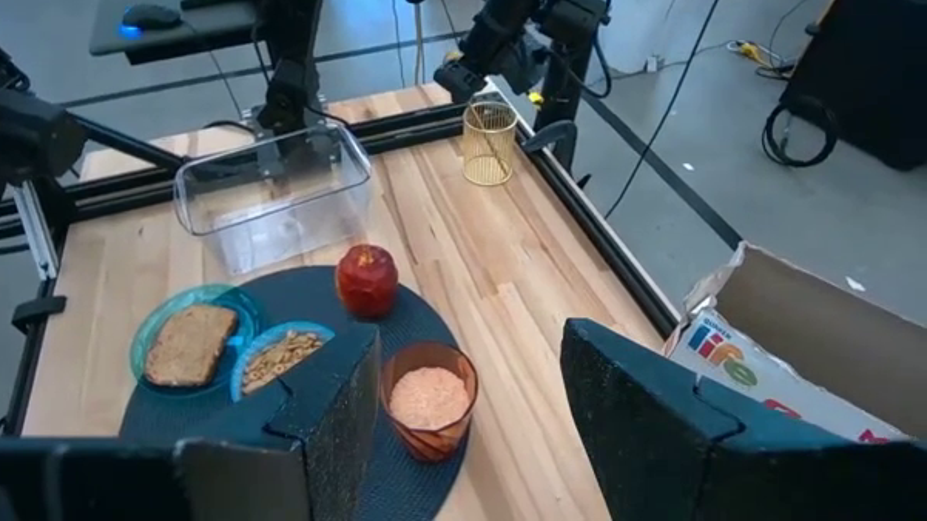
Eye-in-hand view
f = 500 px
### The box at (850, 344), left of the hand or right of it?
right

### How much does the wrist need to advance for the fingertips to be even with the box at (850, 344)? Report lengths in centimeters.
12.2

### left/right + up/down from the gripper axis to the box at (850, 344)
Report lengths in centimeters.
right 20.3 / down 7.9

